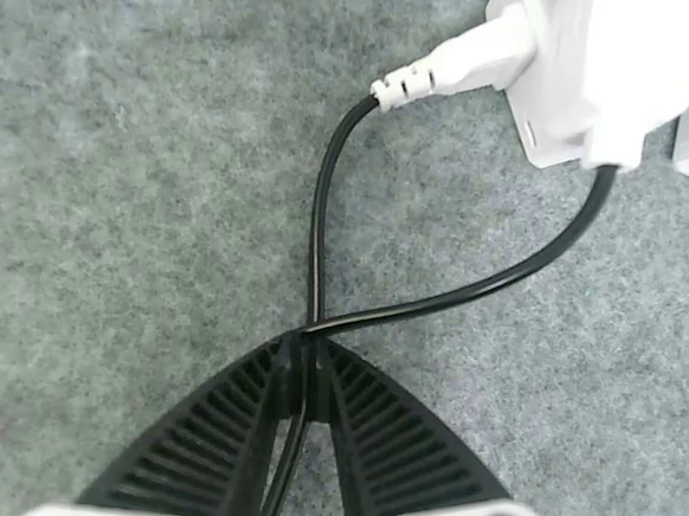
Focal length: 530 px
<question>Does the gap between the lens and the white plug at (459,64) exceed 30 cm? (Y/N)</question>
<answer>N.</answer>
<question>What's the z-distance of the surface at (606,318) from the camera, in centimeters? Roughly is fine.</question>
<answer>Approximately 15 cm.</answer>
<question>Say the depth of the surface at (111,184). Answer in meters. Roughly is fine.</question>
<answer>Approximately 0.13 m.</answer>
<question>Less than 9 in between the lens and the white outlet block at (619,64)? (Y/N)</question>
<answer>Y.</answer>
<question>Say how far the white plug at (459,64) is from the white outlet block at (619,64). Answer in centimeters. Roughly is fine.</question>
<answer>Approximately 4 cm.</answer>
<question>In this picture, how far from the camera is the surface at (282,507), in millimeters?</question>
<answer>Approximately 132 mm.</answer>
